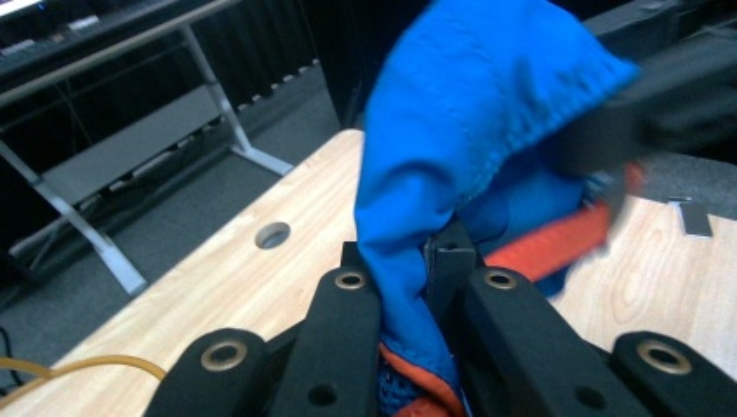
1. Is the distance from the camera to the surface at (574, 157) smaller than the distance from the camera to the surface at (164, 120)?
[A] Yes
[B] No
A
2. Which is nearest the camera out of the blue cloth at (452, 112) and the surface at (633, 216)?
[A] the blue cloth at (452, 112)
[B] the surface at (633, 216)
A
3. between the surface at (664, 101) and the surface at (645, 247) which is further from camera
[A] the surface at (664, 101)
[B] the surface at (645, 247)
B
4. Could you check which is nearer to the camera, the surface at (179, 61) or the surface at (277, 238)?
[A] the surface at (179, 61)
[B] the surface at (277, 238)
B
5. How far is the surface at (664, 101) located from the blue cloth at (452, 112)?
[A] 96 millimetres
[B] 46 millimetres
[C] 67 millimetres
B
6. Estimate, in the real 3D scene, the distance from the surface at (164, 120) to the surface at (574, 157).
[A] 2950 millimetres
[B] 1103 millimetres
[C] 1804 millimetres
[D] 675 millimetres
C
